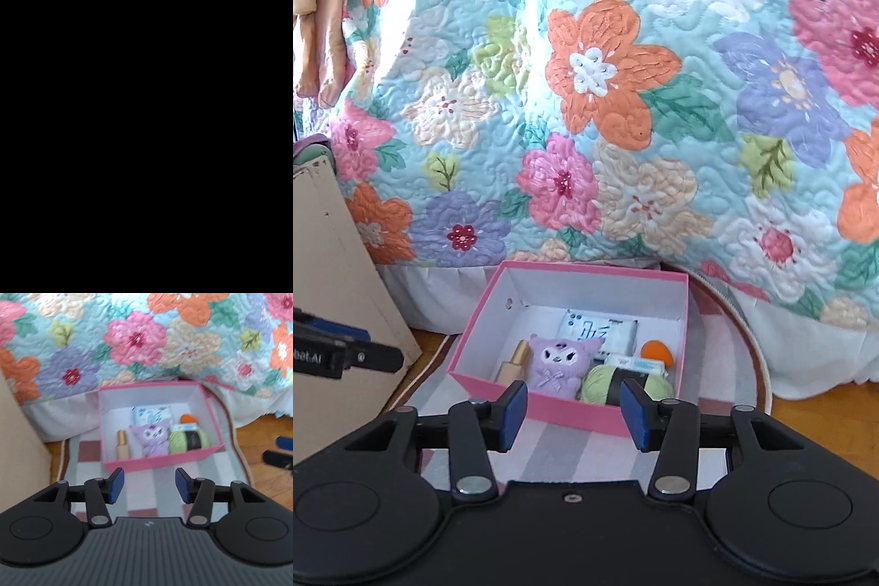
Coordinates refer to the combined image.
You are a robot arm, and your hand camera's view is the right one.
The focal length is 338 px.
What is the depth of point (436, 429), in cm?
8.5
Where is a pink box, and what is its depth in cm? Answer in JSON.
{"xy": [486, 384], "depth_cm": 39.8}
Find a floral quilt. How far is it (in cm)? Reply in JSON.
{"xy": [622, 135], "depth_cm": 32.3}
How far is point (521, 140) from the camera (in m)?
0.46
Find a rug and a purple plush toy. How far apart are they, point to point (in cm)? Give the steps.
Rug: pixel (568, 455), depth ≈ 42.2 cm
Purple plush toy: pixel (559, 363), depth ≈ 43.9 cm
Difference across the image ≈ 12.5 cm
Depth difference = 43.9 − 42.2 = 1.7 cm
Straight-line distance = √(difference across the image² + depth difference²) = √(12.5² + 1.7²) = 12.6 cm
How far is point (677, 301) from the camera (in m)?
0.49
